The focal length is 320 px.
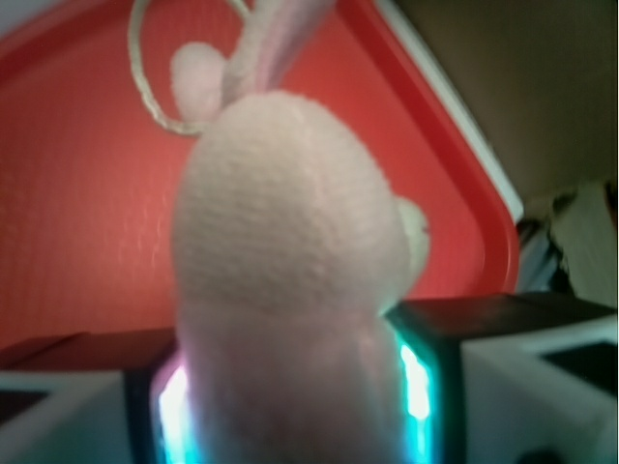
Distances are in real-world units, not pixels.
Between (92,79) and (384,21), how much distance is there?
18.3 cm

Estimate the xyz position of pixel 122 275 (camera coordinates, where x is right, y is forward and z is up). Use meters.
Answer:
(-0.089, 0.163, -0.020)

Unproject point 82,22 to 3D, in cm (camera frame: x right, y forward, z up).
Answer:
(-11.7, 16.2, 11.9)

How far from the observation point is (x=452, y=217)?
222mm

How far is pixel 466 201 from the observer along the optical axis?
22.5cm

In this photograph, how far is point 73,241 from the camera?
6.19 inches

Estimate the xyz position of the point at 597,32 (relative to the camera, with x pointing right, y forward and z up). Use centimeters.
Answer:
(16.7, 14.7, 11.3)

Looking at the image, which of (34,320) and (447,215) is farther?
(447,215)

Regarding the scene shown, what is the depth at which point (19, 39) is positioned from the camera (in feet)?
0.488

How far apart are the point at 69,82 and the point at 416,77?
0.208 meters

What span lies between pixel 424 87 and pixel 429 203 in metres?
0.077

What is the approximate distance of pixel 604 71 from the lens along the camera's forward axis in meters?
0.155

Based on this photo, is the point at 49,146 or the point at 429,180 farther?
the point at 429,180

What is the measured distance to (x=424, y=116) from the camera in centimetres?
21.4

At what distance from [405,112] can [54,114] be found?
21.4 cm

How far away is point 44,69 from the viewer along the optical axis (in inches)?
6.17

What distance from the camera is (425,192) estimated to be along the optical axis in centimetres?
21.8

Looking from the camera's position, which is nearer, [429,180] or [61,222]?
[61,222]

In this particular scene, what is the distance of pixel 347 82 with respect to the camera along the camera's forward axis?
0.682ft

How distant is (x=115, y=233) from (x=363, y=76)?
0.182 metres

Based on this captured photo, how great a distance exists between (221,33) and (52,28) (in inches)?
3.67
